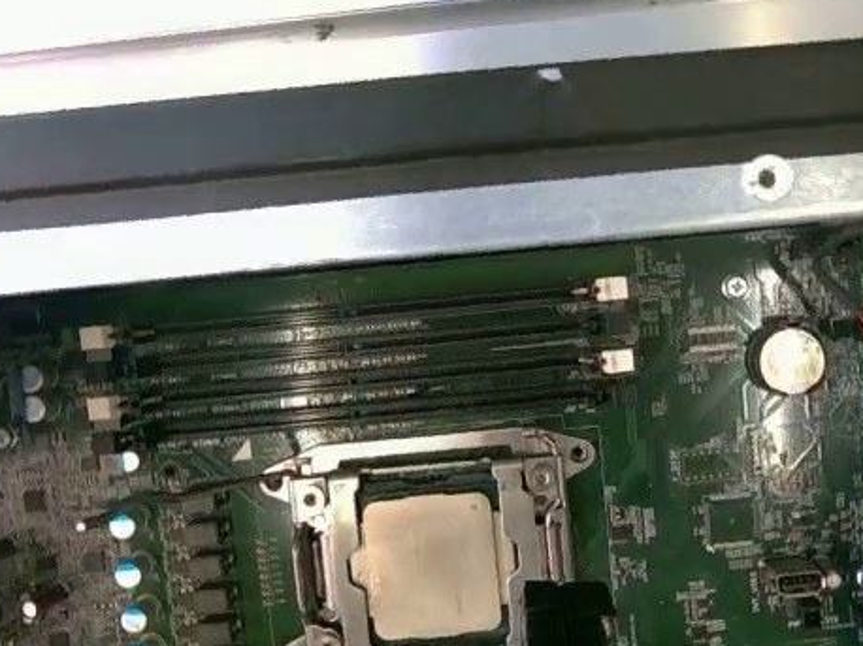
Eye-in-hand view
At what distance from the camera does the cpu appear?
=> 23 cm
Give me the width of the cpu, please.
=> 5 cm
Looking at this photo, what's the depth of the round coin battery?
=> 23 cm
